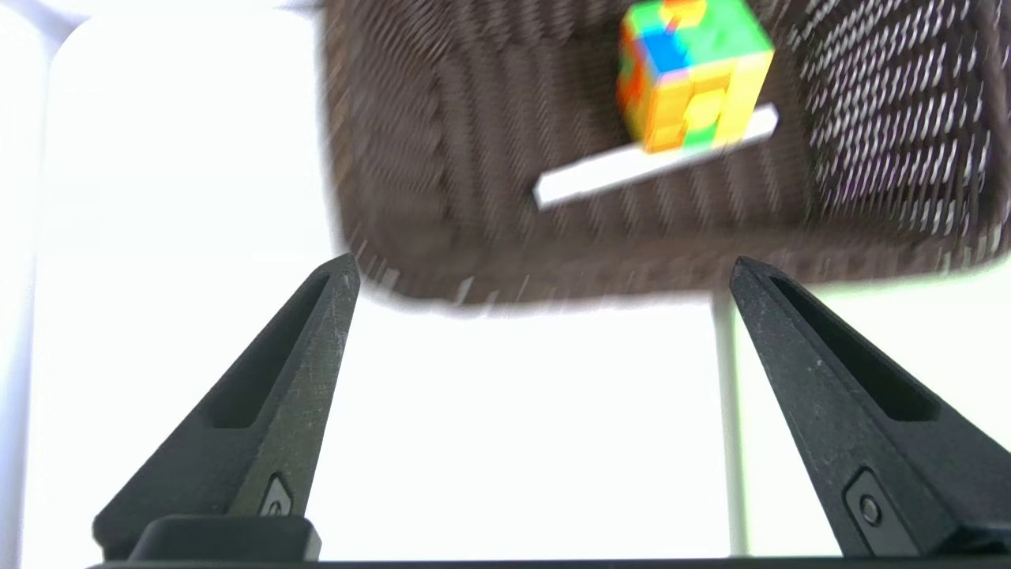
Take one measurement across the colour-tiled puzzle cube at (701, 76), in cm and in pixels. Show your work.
True size ≈ 8.0 cm
Endpoints: (619, 76), (765, 76)
Size in the image = 765 - 619 = 146 px
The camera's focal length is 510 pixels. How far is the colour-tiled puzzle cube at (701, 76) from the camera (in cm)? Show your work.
Depth = focal length × true size / size in the image = 510 × 8.0 / 146 = 27.9 cm
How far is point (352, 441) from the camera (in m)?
0.308
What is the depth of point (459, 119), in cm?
32.1
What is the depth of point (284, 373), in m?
0.083
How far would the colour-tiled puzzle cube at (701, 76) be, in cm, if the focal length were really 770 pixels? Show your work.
Depth = focal length × true size / size in the image = 770 × 8.0 / 146 = 42.2 cm
